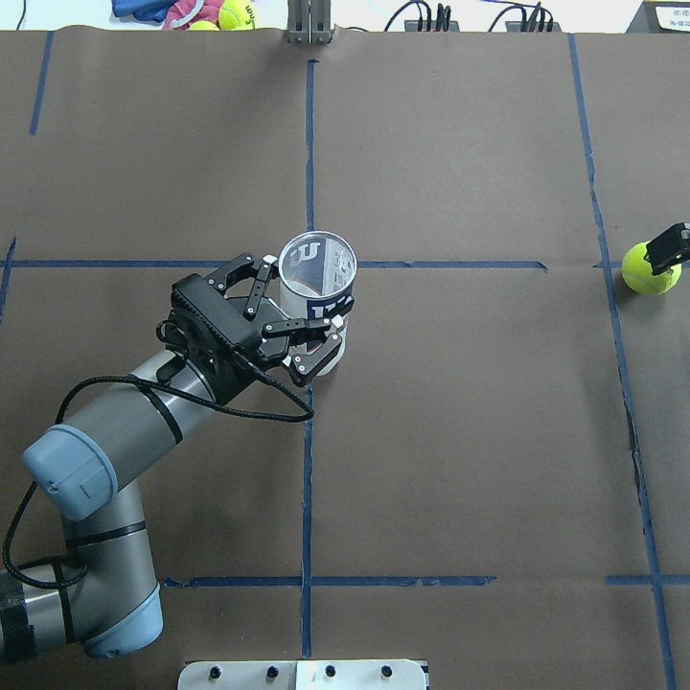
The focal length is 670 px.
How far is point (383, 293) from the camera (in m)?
0.884
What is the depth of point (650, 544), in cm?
77.3
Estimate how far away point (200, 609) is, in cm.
74.4
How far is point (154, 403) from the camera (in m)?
0.557
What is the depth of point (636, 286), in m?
0.866
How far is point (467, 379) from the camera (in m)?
0.845
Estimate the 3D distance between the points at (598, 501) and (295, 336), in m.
0.422
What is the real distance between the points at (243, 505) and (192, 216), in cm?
40.1
